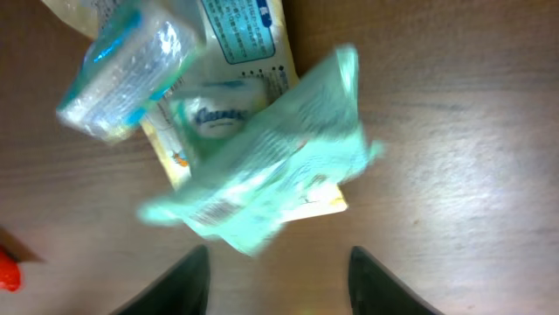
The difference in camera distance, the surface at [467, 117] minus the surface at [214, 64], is 2.9 centimetres.
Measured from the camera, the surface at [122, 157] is 25.6 centimetres away.
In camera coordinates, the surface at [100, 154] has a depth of 25.9 centimetres.
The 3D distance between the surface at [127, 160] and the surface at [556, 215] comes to 36.0 centimetres.
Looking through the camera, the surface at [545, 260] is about 24.4 centimetres away.
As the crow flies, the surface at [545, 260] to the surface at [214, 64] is 31.5 centimetres.
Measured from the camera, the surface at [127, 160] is 25.7 centimetres away.
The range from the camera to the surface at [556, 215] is 22.1 centimetres.
